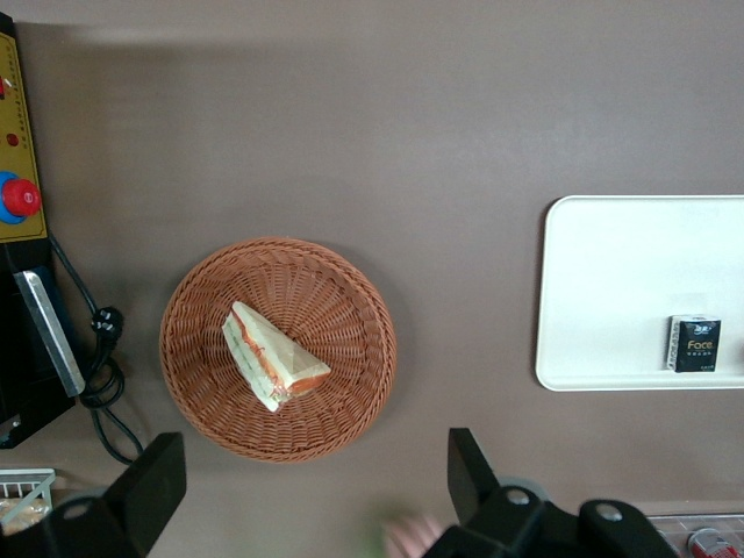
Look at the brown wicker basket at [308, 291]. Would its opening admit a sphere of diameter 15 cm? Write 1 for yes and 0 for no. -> 1
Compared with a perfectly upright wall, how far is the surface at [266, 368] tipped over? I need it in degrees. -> about 46°
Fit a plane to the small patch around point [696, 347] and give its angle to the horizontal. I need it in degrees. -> about 3°
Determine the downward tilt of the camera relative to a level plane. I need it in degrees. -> about 81°
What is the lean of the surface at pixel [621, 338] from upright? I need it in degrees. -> about 90°
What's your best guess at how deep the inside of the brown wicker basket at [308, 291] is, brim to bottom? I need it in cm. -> about 5 cm
